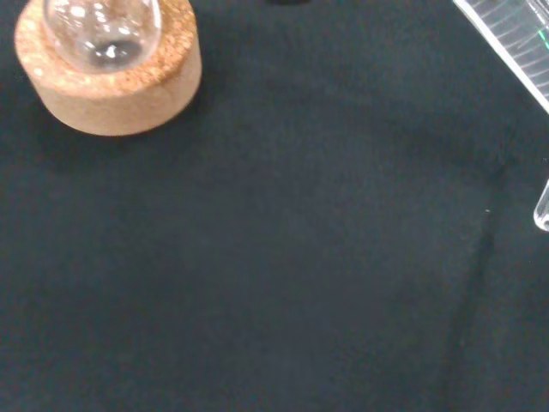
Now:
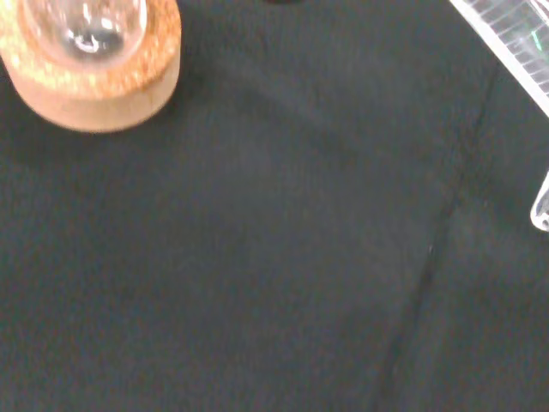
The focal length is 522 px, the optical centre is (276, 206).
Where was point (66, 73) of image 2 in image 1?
[86, 77]
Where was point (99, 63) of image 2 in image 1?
[119, 66]
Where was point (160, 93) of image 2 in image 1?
[181, 89]
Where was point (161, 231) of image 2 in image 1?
[194, 223]
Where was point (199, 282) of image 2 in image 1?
[236, 270]
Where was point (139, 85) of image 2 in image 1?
[156, 78]
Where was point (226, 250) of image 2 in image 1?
[261, 235]
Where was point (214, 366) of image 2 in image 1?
[258, 355]
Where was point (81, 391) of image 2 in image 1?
[121, 389]
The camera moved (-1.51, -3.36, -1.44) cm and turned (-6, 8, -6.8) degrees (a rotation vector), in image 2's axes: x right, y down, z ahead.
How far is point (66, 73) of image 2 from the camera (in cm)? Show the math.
In image 1: (86, 77)
Lens distortion: small
Without the rotation = (86, 77) rotated by (6, -8, 6.8) degrees = (12, -22)
Parallax in y = -22 − 73 = -95 px
Pixels from centre = -22 − 206 = -228 px
Depth = (focal length × move down − pixels from centre × move ahead) ÷ parallax = (522 × (-3.36) − (-228) × (-1.44)) ÷ (-95) = (-1753.92 − 328.32) ÷ (-95) = -2082.24 ÷ (-95) = 21.9 cm
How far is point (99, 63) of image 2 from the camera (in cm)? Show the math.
In image 1: (119, 66)
Lens distortion: small
Without the rotation = (119, 66) rotated by (6, -8, 6.8) degrees = (51, -28)
Parallax in y = -28 − 63 = -91 px
Pixels from centre = -28 − 206 = -234 px
Depth = (focal length × move down − pixels from centre × move ahead) ÷ parallax = (522 × (-3.36) − (-234) × (-1.44)) ÷ (-91) = (-1753.92 − 336.96) ÷ (-91) = -2090.88 ÷ (-91) = 23.0 cm
